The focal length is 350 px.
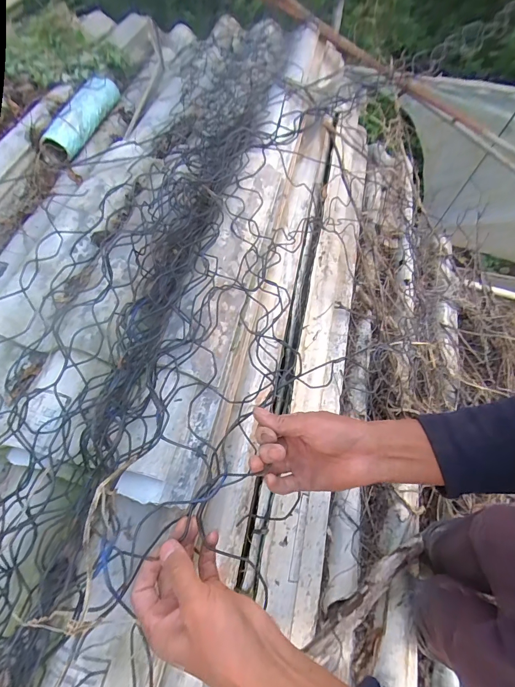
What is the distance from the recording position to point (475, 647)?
17.96 inches

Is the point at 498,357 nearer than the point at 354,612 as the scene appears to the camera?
No

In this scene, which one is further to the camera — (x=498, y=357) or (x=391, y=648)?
(x=498, y=357)

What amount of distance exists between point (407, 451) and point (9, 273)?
2.435 ft

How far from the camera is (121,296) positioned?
1.567 feet

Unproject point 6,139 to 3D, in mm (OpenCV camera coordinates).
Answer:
(-553, -450, 761)

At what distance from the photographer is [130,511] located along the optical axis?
382mm

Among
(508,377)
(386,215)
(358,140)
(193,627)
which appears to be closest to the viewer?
(193,627)

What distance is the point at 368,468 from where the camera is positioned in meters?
0.33

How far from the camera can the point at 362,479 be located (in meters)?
0.33

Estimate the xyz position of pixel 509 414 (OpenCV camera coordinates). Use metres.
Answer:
(0.229, 0.064, 0.314)

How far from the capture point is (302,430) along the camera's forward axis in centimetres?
33.2

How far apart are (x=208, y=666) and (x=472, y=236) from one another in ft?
5.99

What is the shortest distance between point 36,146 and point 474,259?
5.719ft

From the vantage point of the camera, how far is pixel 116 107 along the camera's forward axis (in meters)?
0.90

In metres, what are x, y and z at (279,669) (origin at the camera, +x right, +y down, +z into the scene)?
(0.016, 0.229, 0.243)

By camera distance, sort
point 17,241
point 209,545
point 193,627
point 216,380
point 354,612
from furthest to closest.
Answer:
point 17,241, point 354,612, point 216,380, point 209,545, point 193,627

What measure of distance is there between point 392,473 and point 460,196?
1.51 meters

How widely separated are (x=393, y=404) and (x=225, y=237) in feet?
1.97

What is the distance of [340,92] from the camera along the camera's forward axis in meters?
1.04

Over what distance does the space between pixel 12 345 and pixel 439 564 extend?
816 millimetres

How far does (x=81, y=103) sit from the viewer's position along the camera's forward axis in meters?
0.81

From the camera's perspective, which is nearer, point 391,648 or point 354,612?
point 354,612
